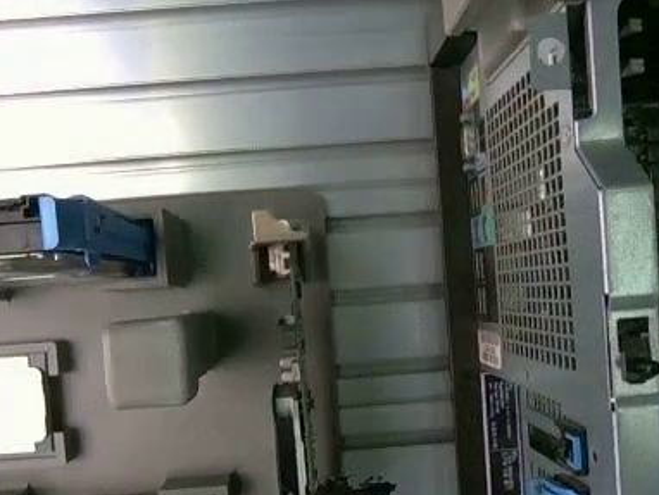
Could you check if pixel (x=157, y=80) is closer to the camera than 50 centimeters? Yes.
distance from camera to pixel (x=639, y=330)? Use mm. It's roughly 204 millimeters from the lens.
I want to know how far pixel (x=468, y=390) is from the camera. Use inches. Roughly 14 inches.
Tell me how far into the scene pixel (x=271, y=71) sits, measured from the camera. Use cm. Its depth is about 37 centimeters.
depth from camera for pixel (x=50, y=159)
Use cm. 37 centimeters or so.
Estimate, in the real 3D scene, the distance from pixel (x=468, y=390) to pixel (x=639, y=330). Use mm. Around 157 millimeters.
